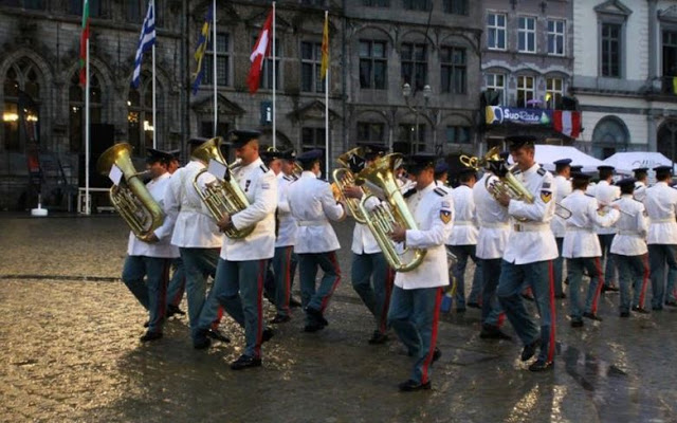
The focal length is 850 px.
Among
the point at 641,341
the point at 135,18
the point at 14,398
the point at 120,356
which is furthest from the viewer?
the point at 135,18

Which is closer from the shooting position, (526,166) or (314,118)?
(526,166)

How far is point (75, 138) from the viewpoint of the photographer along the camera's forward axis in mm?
34656

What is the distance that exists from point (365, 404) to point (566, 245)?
5.77 metres

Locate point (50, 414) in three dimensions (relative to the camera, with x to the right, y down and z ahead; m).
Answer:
(-2.16, 1.52, 6.35)

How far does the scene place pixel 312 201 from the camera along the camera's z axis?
423 inches

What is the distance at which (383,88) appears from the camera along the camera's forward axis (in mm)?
41594

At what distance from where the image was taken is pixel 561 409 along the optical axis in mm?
6742

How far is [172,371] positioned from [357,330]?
293 cm

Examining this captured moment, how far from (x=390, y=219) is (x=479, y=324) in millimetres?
3862

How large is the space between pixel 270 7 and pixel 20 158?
1335cm

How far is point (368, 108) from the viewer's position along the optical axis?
135 ft

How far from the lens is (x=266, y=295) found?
11.4 meters

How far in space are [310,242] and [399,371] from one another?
296 cm

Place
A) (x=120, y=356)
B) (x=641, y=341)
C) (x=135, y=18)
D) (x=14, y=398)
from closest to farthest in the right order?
(x=14, y=398) → (x=120, y=356) → (x=641, y=341) → (x=135, y=18)

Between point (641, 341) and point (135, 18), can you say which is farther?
point (135, 18)

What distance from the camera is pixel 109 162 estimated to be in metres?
9.84

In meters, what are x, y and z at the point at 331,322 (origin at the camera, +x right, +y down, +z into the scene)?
(-0.09, 1.40, 10.69)

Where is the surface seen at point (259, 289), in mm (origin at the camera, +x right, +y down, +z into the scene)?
(-760, 750, 8164)

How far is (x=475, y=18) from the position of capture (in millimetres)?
43125

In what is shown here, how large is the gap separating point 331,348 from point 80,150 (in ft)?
91.6

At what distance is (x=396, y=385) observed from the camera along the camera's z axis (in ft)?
24.5

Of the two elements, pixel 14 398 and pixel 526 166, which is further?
pixel 526 166
